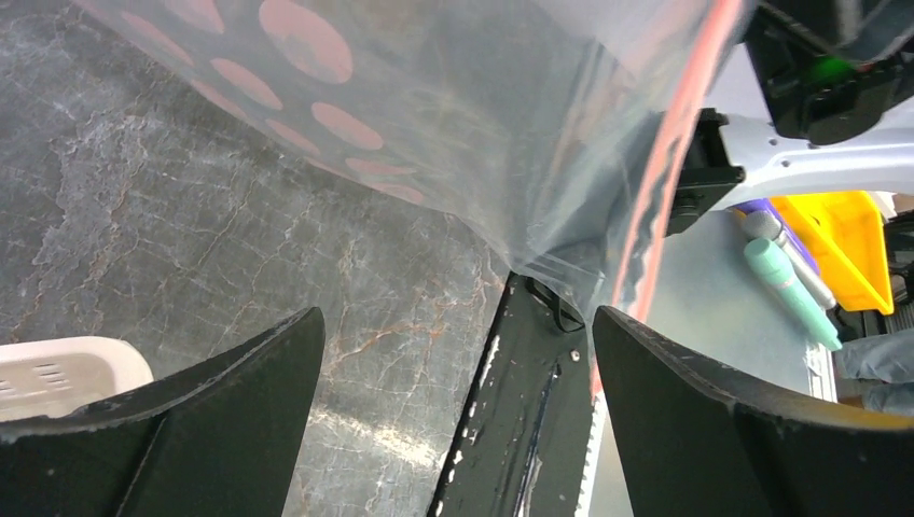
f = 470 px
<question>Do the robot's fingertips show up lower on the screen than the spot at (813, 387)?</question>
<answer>No</answer>
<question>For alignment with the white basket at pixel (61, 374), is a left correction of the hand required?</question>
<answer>Yes</answer>
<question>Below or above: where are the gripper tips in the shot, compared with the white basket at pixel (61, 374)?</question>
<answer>Above</answer>
